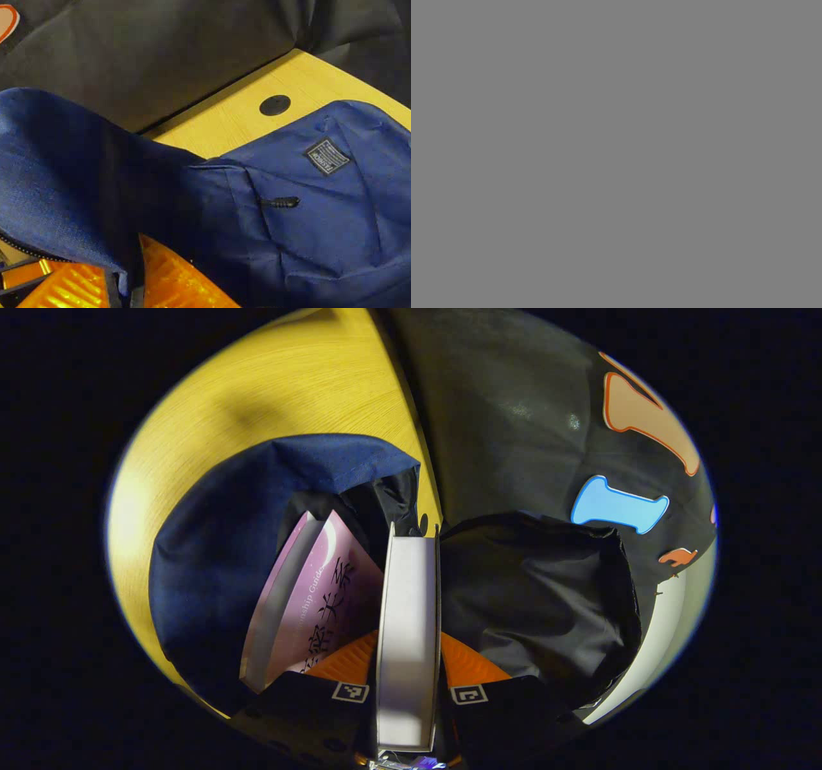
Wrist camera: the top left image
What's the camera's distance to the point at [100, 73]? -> 443 mm.
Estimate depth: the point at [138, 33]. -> 420 mm.
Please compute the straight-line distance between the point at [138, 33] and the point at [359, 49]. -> 452 mm.
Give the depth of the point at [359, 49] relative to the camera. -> 525 mm.
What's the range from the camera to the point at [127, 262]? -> 102 mm.
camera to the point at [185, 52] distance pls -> 472 mm.
